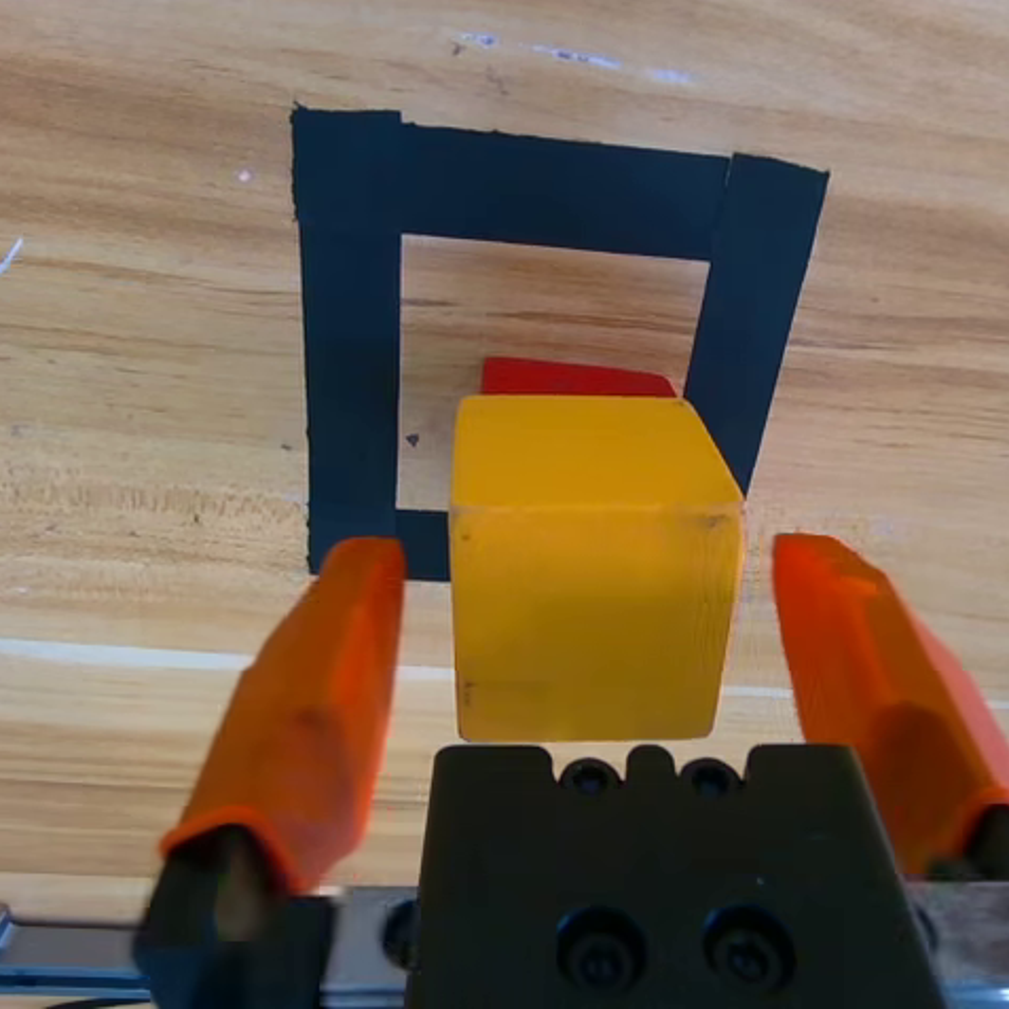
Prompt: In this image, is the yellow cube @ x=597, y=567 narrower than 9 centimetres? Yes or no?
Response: Yes

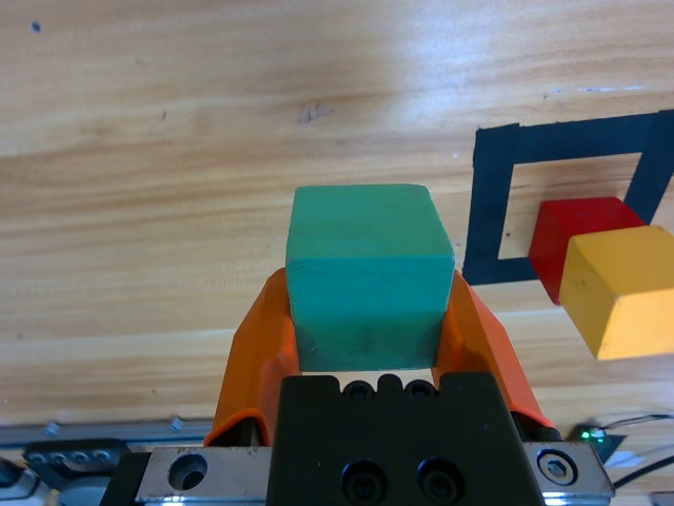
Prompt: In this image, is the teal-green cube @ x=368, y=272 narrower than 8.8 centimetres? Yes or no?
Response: Yes

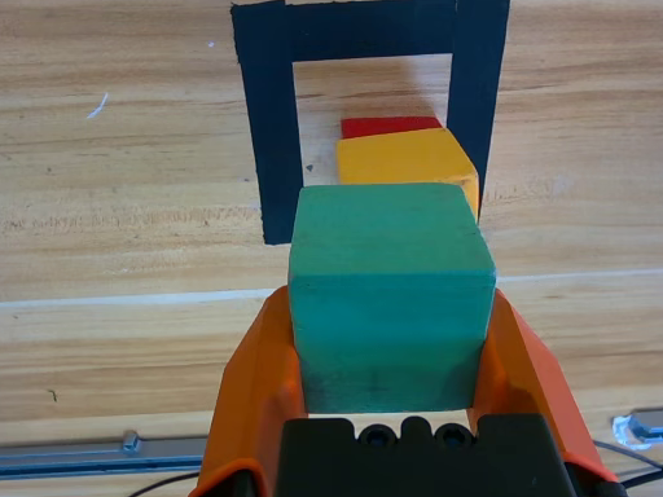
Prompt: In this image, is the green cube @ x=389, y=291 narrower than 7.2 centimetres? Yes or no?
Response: Yes

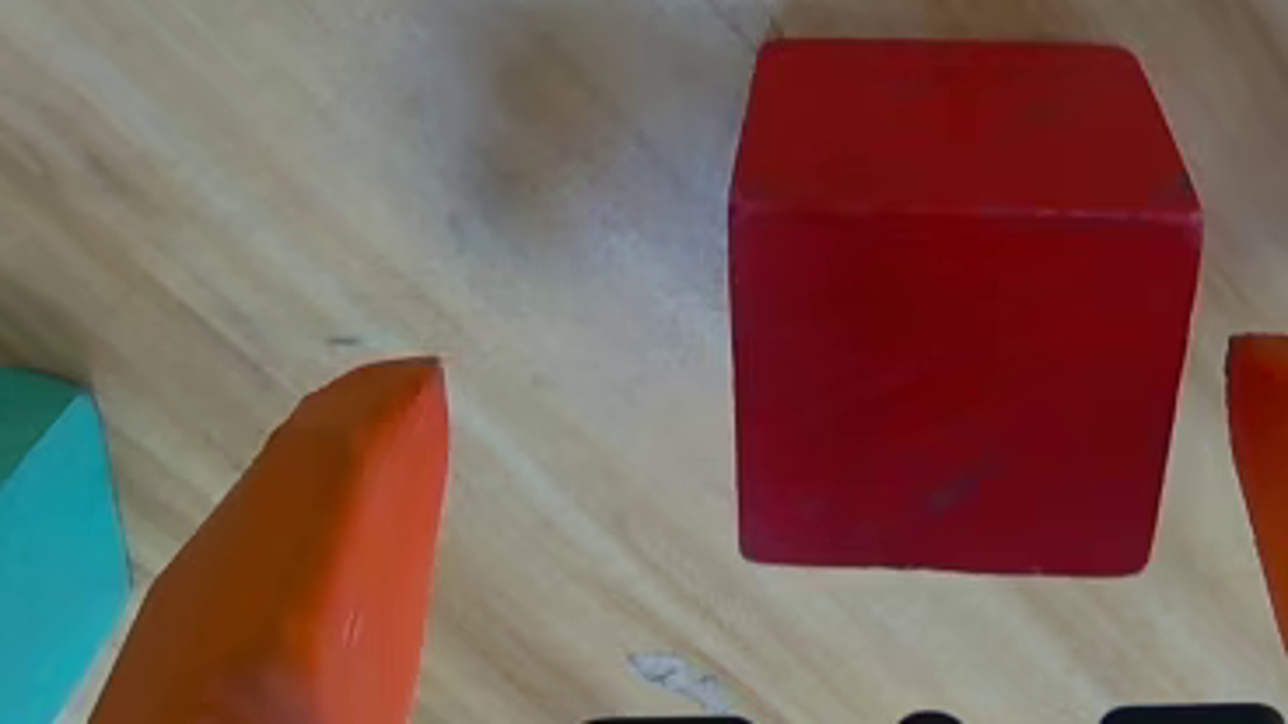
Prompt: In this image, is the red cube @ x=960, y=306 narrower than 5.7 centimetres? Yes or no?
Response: Yes

